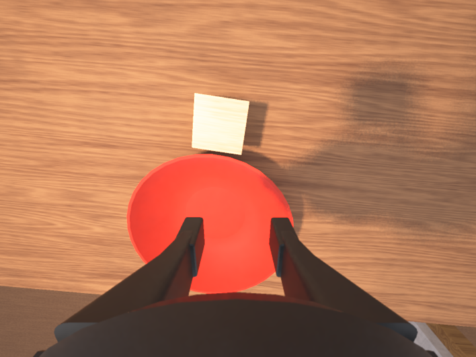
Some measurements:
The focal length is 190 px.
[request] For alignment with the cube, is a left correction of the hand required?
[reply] yes
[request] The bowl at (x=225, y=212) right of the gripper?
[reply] no
